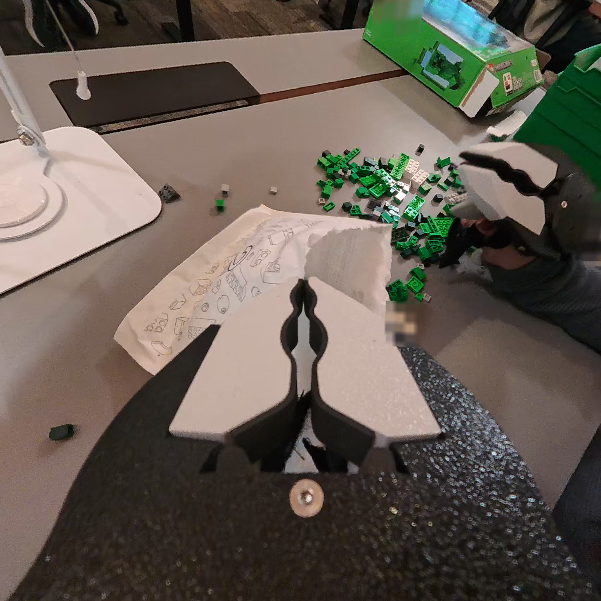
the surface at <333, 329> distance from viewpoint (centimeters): 9.4
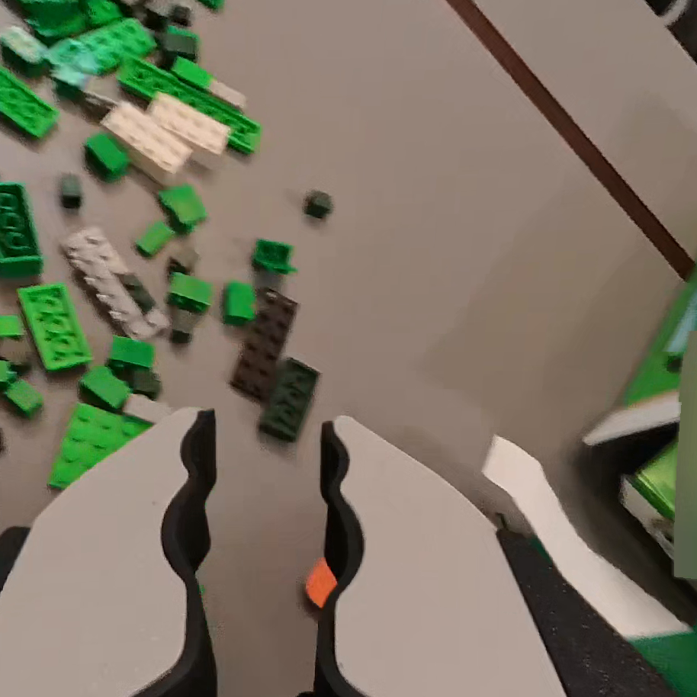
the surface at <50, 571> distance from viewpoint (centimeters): 7.5
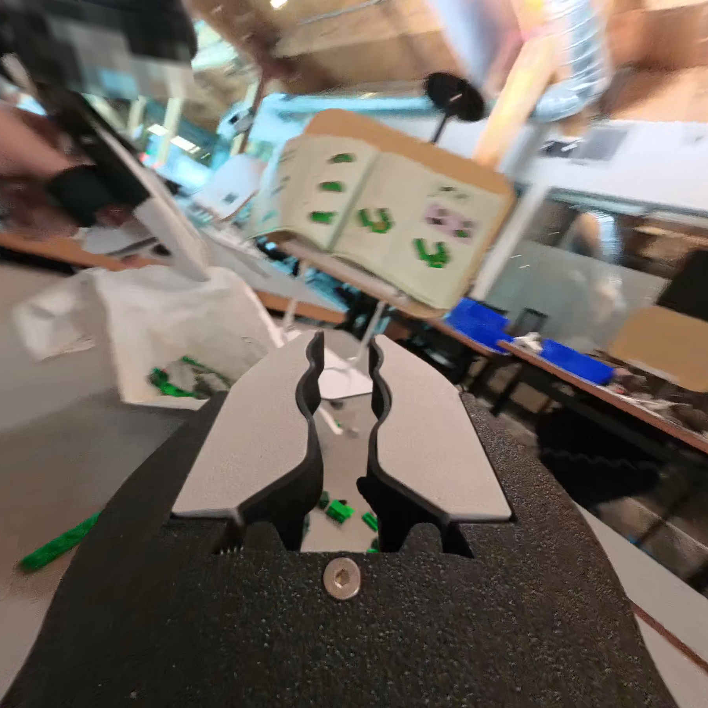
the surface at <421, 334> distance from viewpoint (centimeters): 200.5
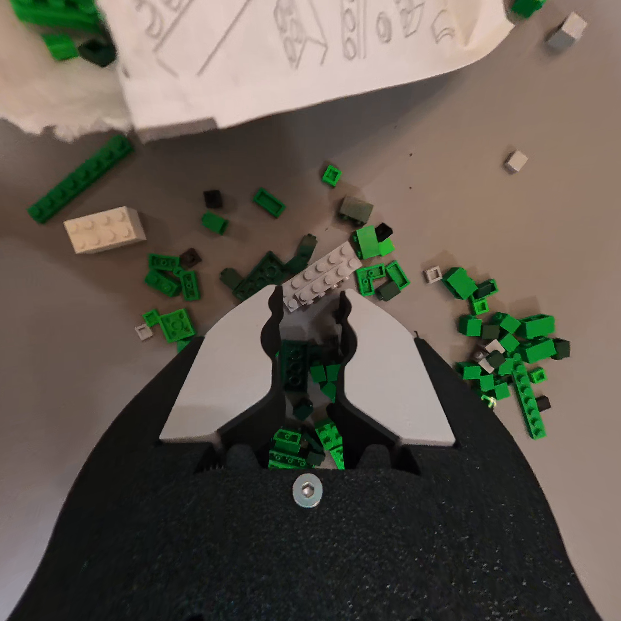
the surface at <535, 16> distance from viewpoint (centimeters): 12.8
